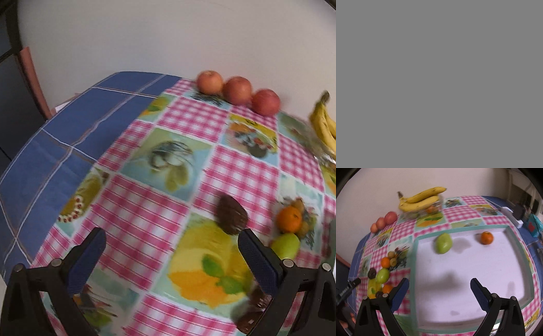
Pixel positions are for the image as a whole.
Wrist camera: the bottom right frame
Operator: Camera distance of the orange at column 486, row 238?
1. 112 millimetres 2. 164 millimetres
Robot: 2
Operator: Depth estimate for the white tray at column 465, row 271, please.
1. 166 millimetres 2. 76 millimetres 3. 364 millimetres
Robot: 1
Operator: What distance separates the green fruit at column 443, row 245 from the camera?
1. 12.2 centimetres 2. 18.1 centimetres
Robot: 2
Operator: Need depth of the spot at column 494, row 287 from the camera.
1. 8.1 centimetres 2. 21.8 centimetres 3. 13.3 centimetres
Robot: 3
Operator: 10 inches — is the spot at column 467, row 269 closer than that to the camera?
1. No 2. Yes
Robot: 2
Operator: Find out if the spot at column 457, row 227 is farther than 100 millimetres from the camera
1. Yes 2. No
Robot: 1
